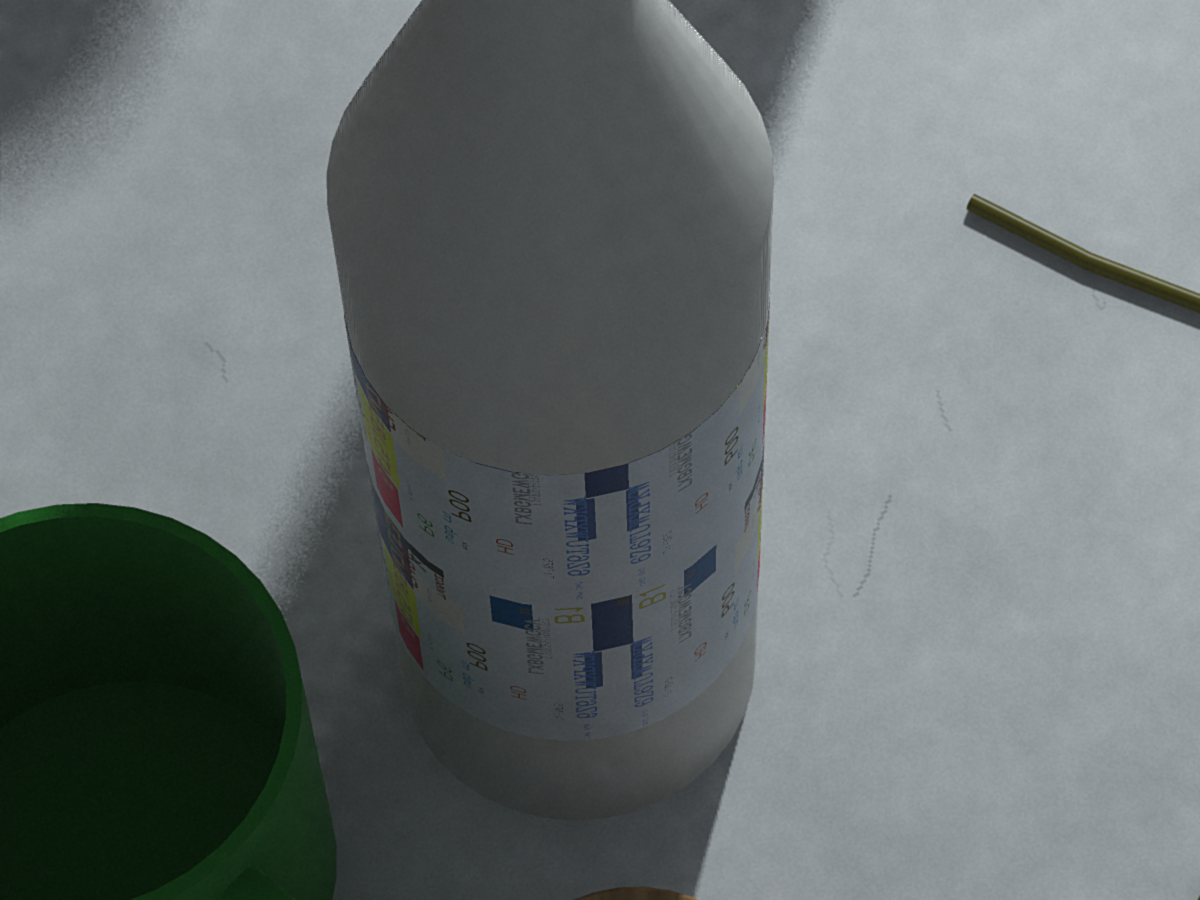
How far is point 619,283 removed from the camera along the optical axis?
59.2 cm

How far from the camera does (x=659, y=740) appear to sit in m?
0.737

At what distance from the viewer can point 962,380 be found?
812mm

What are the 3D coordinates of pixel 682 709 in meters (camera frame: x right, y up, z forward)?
(0.017, -0.052, 0.731)

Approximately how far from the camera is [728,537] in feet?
2.249

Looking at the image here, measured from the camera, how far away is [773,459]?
0.803 metres

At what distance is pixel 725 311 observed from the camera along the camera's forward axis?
2.004ft

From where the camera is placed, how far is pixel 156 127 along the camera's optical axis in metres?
0.850

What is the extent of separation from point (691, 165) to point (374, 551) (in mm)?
224

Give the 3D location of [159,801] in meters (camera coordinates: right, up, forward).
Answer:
(-0.092, -0.073, 0.762)

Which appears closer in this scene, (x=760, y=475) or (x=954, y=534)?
(x=760, y=475)

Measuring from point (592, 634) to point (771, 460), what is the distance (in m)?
0.128

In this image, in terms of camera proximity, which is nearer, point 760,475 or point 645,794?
point 760,475

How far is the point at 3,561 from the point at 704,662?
0.140 metres

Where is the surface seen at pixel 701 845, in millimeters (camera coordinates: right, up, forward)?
(21, -82, 759)

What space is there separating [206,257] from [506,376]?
243 mm

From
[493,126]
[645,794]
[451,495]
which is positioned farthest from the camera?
[645,794]

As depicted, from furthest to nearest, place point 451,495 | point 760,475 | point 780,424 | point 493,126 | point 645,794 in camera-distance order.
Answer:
1. point 780,424
2. point 645,794
3. point 760,475
4. point 451,495
5. point 493,126

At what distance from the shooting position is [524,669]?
0.701m

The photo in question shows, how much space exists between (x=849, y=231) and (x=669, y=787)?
0.146 meters

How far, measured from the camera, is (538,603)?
675 millimetres

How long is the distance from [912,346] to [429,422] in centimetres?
21.3
